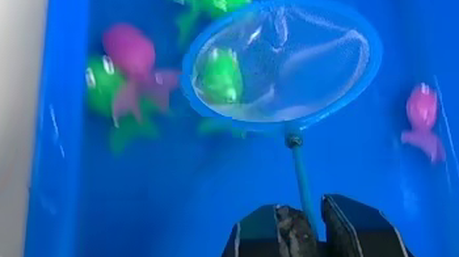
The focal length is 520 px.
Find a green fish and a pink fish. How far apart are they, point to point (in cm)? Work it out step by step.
Green fish: at (219, 81), depth ~ 18.6 cm
Pink fish: at (421, 108), depth ~ 25.1 cm
Gap across the image ~ 9.1 cm
Depth gap = 25.1 - 18.6 = 6.5 cm
Total distance = sqrt(gap across the image**2 + depth gap**2) = sqrt(9.1**2 + 6.5**2) = 11.2 cm
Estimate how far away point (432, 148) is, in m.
0.251
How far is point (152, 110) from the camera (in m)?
0.200
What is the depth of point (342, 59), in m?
0.190
